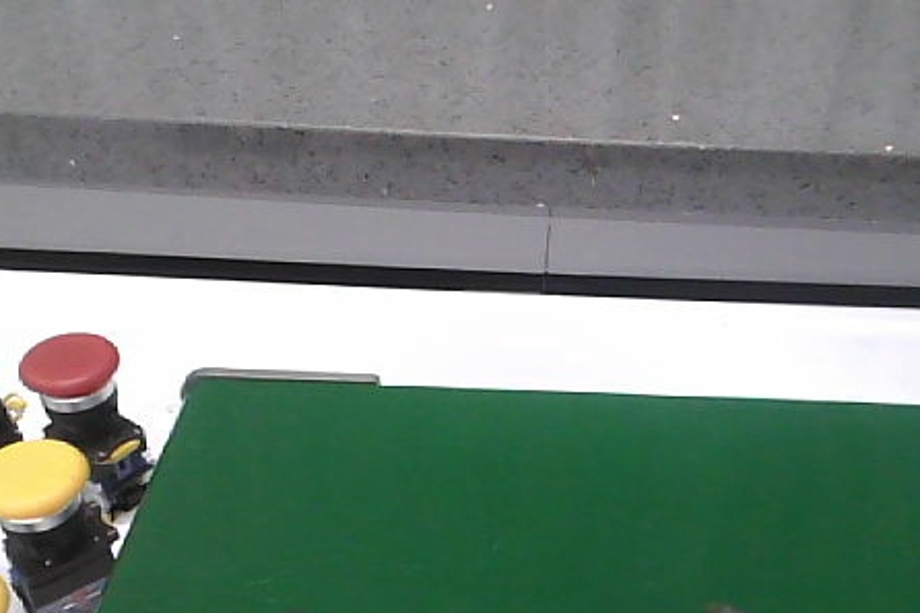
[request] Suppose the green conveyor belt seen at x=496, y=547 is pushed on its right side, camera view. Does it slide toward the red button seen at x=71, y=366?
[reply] Yes
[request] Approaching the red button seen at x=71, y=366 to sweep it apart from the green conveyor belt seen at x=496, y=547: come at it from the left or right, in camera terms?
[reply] Right
